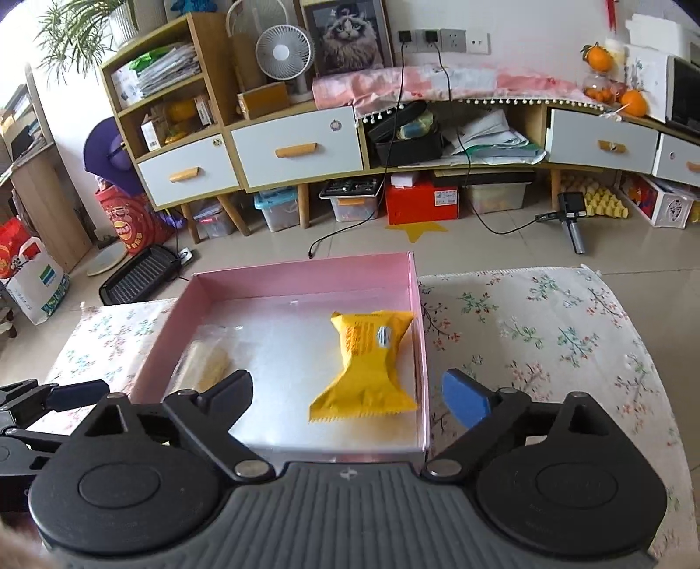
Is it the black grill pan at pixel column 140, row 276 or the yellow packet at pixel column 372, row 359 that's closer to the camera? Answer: yellow packet
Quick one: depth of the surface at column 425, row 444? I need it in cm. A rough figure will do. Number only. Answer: 18
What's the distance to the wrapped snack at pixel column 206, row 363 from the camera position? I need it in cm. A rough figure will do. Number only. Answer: 28
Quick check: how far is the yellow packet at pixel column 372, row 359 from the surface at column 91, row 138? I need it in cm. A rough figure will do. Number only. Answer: 129
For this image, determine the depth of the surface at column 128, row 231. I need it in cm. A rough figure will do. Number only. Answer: 113
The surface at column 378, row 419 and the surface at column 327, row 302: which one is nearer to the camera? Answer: surface at column 378, row 419
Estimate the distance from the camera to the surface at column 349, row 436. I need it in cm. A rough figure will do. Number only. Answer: 22
